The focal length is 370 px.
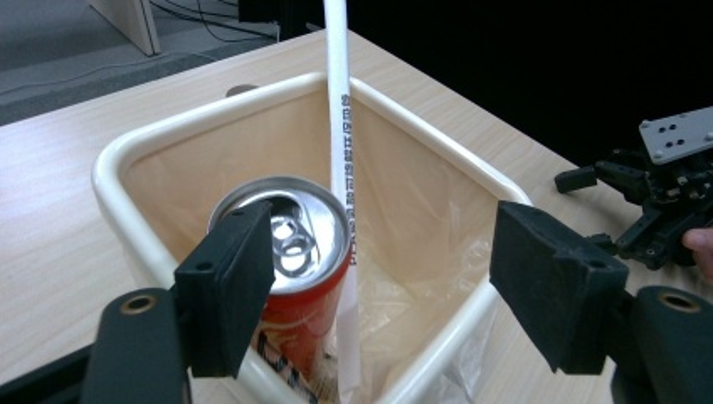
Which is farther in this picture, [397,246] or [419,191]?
[397,246]

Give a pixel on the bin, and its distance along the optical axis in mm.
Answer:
[126, 164], 154 mm

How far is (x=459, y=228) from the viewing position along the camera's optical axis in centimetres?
21.8

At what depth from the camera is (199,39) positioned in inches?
66.69

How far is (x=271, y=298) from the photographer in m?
0.110

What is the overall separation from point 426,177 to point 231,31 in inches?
74.22

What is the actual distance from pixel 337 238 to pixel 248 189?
40 millimetres

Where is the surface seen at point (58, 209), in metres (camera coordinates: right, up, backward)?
(-0.246, -0.006, -0.298)

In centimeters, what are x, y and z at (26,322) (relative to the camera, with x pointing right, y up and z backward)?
(-22.0, -8.0, -24.1)

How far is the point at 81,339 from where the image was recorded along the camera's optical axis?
0.791ft

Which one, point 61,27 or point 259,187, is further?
point 61,27

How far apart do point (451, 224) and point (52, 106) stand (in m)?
1.567

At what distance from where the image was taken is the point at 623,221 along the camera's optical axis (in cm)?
41.1

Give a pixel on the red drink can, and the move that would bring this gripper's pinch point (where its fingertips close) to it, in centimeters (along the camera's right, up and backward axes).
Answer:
(290,278), offset (-3.2, -1.8, -0.8)

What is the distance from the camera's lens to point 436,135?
20.7 cm

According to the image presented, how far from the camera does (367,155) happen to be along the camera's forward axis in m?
0.250

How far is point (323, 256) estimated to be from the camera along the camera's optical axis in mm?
137

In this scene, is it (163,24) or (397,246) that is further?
(163,24)

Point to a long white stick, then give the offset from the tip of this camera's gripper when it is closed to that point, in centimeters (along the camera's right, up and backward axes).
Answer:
(342,169), offset (-1.7, 2.5, -8.1)

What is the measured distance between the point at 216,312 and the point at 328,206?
0.087 m
